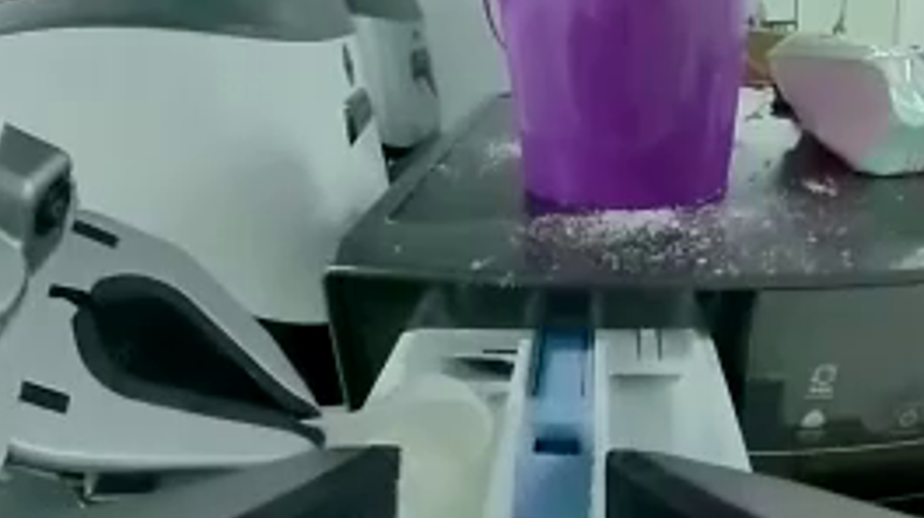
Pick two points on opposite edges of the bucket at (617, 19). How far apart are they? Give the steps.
Real span ≈ 13.3 cm
Edge pixels: (509, 52), (743, 52)
Span in the image = 743 - 509 = 234 px
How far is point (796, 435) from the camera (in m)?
0.229
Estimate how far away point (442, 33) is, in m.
1.624
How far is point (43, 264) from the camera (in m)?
0.130
